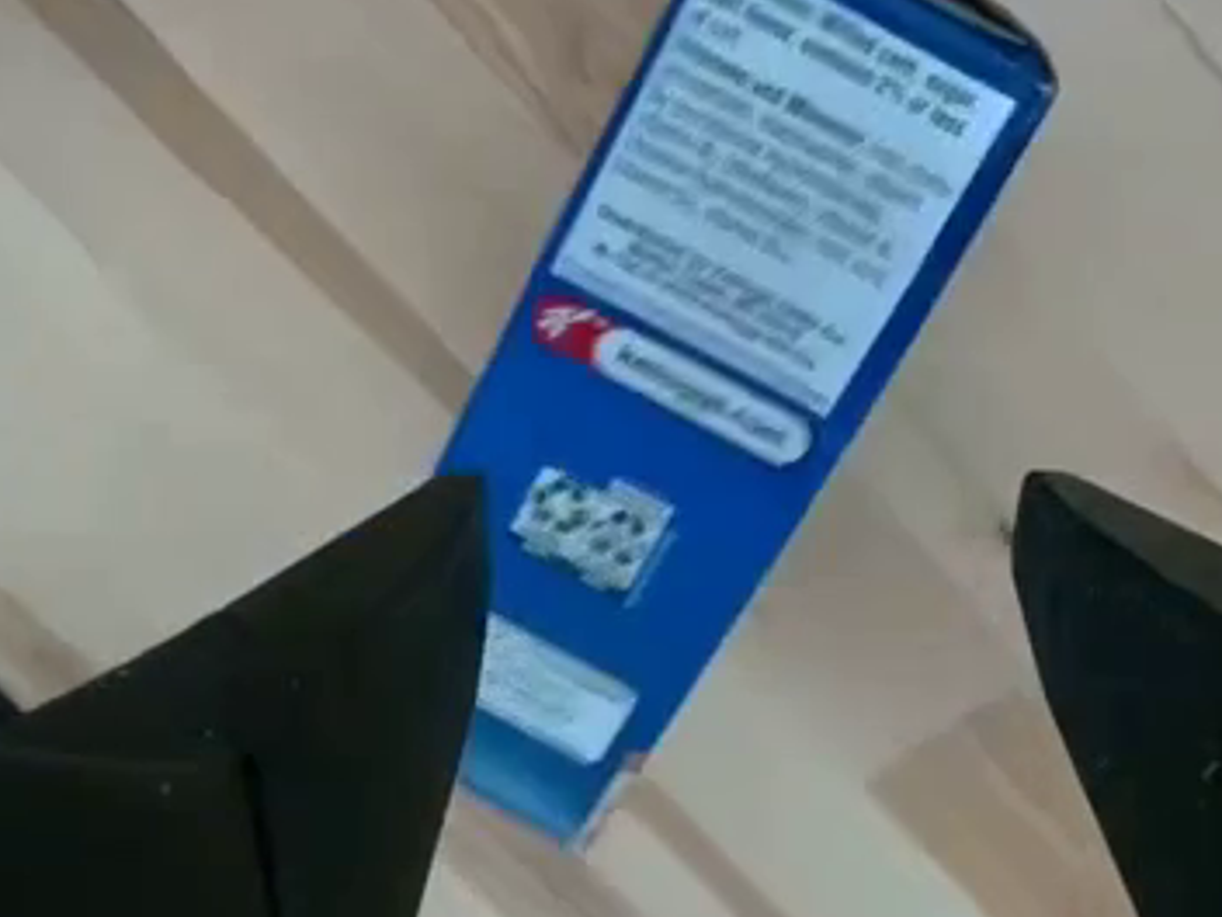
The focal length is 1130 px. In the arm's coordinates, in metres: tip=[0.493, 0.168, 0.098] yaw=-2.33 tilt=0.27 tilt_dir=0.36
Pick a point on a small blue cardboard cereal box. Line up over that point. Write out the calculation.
Small blue cardboard cereal box: at (838, 95)
Where the gripper would land: (797, 420)
Offset right in the image ≈ 0.004 m
Offset up in the image ≈ 0.040 m
Image right, in the arm's axes = (cos(yaw), sin(yaw)) = (cos(-2.33), sin(-2.33)) = (-0.688, -0.725)
Image up, in the arm's axes = (-sin(yaw), cos(yaw)) = (0.725, -0.688)
Move = offset right · image right + offset up · image up = 0.004 · (-0.688, -0.725) + 0.040 · (0.725, -0.688) = (0.026, -0.030) m
New position = tip + move = (0.493, 0.168) + (0.026, -0.030) = (0.519, 0.138) m
Distance to move = √(0.026² + (-0.030)²) = 0.040 m
Lined up before the move (within 0.02 m)? 0.040 ≥ 0.02, so no
